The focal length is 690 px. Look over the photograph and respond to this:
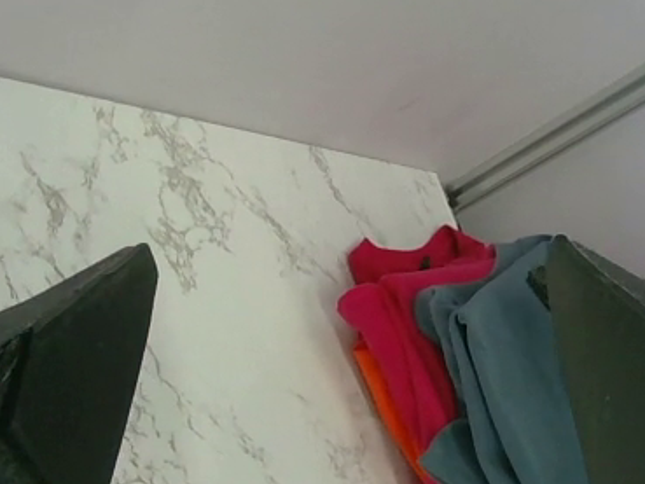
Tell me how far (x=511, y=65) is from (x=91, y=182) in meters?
0.362

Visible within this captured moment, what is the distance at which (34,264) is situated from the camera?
1.230 feet

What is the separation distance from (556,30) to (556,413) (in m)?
0.305

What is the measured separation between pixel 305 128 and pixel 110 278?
1.521ft

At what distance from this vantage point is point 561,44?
57.1 centimetres

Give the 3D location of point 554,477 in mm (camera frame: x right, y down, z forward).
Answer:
(143, 145, 428)

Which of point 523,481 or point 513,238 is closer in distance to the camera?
point 523,481

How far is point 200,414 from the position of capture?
407mm

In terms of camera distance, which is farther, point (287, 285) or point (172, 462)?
point (287, 285)

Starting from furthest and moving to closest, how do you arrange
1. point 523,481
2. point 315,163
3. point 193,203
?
point 315,163 → point 193,203 → point 523,481

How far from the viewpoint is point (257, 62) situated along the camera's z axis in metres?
0.471

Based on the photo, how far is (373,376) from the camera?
19.41 inches

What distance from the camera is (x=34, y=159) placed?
1.317 ft

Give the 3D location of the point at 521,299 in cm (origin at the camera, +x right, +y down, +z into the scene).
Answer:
(14.0, 4.0, 48.0)

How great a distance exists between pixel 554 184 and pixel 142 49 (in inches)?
19.03

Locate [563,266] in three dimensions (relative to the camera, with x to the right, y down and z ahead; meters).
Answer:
(0.048, 0.005, 0.136)

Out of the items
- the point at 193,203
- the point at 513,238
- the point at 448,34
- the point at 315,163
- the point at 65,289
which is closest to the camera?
the point at 65,289

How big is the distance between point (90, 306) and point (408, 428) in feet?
1.274

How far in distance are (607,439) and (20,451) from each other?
0.296 feet

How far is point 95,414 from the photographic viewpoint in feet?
0.396

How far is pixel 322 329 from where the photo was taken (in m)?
0.511

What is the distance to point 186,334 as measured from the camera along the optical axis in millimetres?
425

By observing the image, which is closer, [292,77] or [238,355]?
[238,355]
